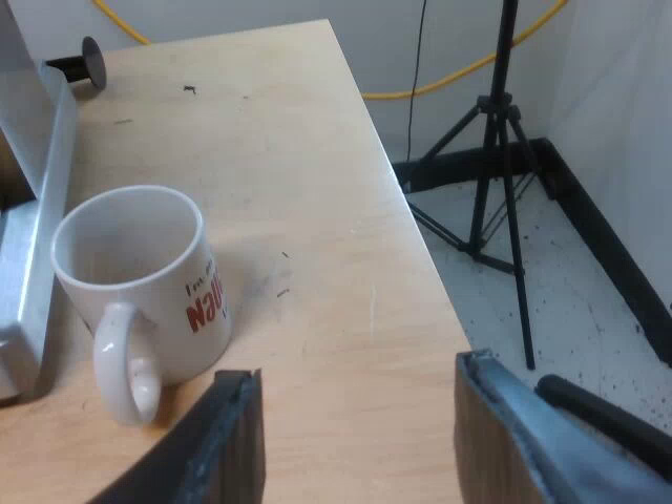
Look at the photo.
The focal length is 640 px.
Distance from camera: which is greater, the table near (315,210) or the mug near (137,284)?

table

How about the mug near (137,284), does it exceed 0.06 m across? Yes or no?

yes

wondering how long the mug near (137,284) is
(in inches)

4.8

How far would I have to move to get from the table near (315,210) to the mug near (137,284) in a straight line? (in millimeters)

203

